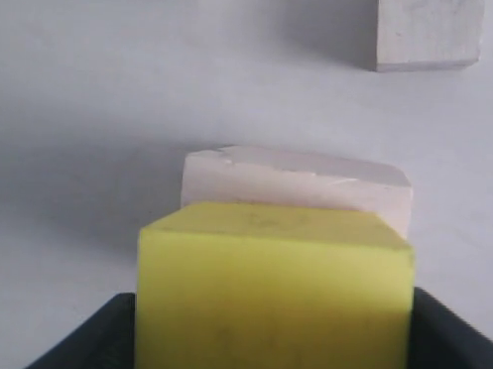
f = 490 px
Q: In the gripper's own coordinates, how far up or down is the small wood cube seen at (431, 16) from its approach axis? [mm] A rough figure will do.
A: up 70 millimetres
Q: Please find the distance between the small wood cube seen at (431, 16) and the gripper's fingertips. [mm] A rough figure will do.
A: 140 millimetres
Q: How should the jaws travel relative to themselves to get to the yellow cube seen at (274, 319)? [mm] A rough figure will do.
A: right 1 millimetre, up 12 millimetres, back 14 millimetres
